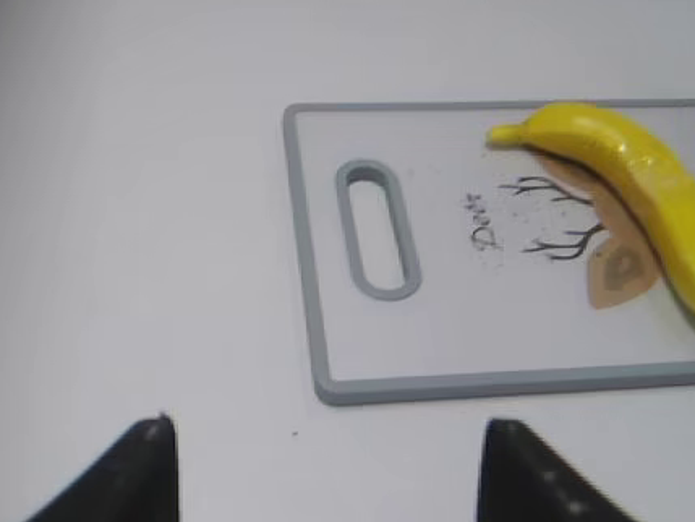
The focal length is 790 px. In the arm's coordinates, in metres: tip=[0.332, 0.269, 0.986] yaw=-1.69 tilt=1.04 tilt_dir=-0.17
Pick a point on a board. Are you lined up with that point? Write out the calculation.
Board: at (441, 339)
Going straight down, the gripper lands: below the image
Error right in the image: about 0.087 m
Error up in the image: about 0.186 m
Image right, in the arm's axes = (cos(yaw), sin(yaw)) = (cos(-1.69), sin(-1.69)) = (-0.119, -0.993)
Image up, in the arm's axes = (-sin(yaw), cos(yaw)) = (0.993, -0.119)
Move = error right * image right + error up * image up = 0.087 * (-0.119, -0.993) + 0.186 * (0.993, -0.119) = (0.174, -0.109) m
Goal = tip + move = (0.332, 0.269) + (0.174, -0.109) = (0.506, 0.160) m
Length of the move = sqrt(0.174^2 + (-0.109)^2) = 0.205 m
Lined up (within 0.02 m)? 0.205 >= 0.02, so no
